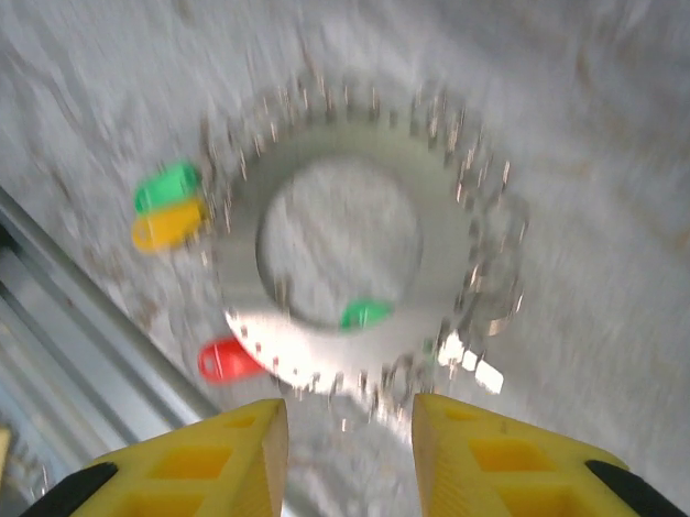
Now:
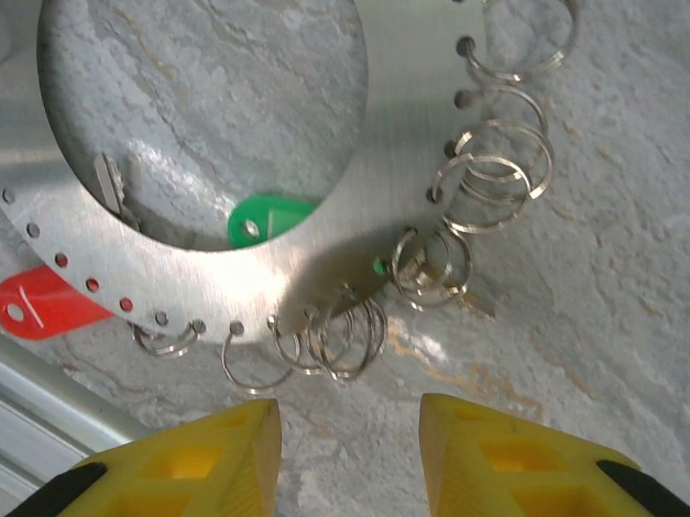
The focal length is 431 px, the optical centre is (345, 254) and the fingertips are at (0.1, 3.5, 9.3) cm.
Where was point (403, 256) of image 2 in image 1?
[440, 339]
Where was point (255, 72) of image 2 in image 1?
[365, 238]
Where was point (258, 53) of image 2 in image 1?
[367, 229]
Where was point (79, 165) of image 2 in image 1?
[267, 282]
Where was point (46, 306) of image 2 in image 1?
[227, 361]
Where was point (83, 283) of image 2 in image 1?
[253, 346]
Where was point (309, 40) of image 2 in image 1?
[394, 224]
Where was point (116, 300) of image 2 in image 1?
[270, 357]
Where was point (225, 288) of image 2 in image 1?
[335, 353]
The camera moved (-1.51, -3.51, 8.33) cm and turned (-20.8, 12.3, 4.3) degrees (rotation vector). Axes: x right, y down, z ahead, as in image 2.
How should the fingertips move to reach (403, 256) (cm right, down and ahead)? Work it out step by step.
In image 1: (440, 339)
Lens distortion: small
Corrected for the turn = (440, 339) rotated by (20.8, -12.3, -4.3) degrees = (345, 176)
Parallax in y = 176 - 256 = -80 px
Pixels from centre = 176 - 254 = -78 px
Depth = (focal length * move down - pixels from centre * move ahead) / parallax = (431 * (-3.51) - (-78) * 8.33) / (-80) = (-1512.81 - (-649.74)) / (-80) = -863.07 / (-80) = 10.8 cm
Right of the camera = (x - centre x) * depth / focal length = (403 - 345) * 10.8 / 431 = 1.5 cm
Down from the camera = (y - centre y) * depth / focal length = (256 - 254) * 10.8 / 431 = 0.1 cm
From the fingertips = (right, down, depth) - fingertips = (1.5, 0.1, 10.8) - (0.1, 3.5, 9.3) = (1.4, -3.4, 1.5) cm
Is that point where the fingertips would close? no
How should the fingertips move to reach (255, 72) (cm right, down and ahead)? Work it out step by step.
In image 1: (365, 238)
Lens distortion: small
Corrected for the turn = (365, 238) rotated by (20.8, -12.3, -4.3) degrees = (261, 72)
Parallax in x = 261 - 255 = 6 px, too small to triangulate
Depth by eye ~ 11.0 cm
Right of the camera = (x - centre x) * depth / focal length = (255 - 345) * 11.0 / 431 = -2.3 cm
Down from the camera = (y - centre y) * depth / focal length = (72 - 254) * 11.0 / 431 = -4.6 cm
From the fingertips = (right, down, depth) - fingertips = (-2.3, -4.6, 11.0) - (0.1, 3.5, 9.3) = (-2.4, -8.1, 1.7) cm
Is that point where the fingertips would close? no
